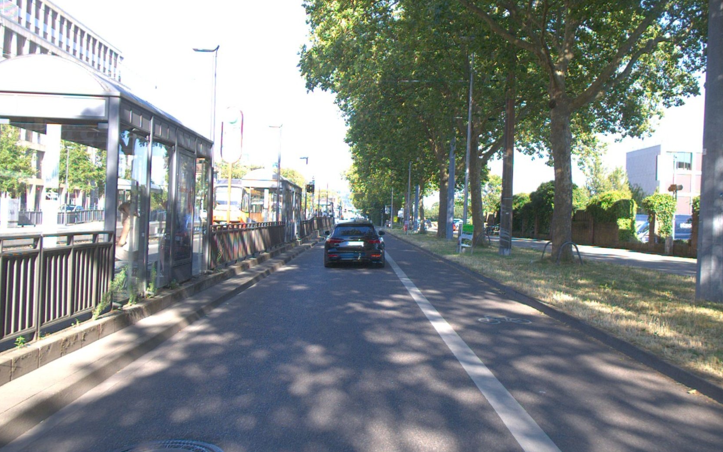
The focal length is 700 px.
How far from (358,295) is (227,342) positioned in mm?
5468

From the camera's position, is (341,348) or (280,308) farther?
(280,308)

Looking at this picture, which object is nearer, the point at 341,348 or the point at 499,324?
the point at 341,348

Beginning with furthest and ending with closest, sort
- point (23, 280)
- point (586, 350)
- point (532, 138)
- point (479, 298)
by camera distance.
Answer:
point (532, 138), point (479, 298), point (586, 350), point (23, 280)

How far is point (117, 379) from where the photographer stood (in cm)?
665

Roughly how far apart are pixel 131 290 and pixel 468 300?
247 inches

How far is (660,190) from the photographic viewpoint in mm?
35851

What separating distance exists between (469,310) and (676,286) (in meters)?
6.38

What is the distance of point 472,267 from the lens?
775 inches

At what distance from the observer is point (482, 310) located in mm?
11555

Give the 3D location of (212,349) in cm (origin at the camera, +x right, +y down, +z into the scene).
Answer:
(-170, 134, 808)

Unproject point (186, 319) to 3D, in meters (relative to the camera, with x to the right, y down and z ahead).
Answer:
(-2.42, 1.23, 9.81)

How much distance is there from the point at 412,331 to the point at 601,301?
4296mm

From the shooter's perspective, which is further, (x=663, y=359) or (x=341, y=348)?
(x=341, y=348)

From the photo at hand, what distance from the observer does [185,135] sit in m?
11.9

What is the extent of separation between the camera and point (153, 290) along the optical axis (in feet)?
33.3

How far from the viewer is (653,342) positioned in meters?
7.96

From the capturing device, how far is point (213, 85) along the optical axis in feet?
49.8

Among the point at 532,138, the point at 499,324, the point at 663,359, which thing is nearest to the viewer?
the point at 663,359

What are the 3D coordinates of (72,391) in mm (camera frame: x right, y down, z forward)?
(-2364, 1290, 5798)

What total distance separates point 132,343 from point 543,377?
4.37 metres

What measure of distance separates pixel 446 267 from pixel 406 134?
91.5 feet

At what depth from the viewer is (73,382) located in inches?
236
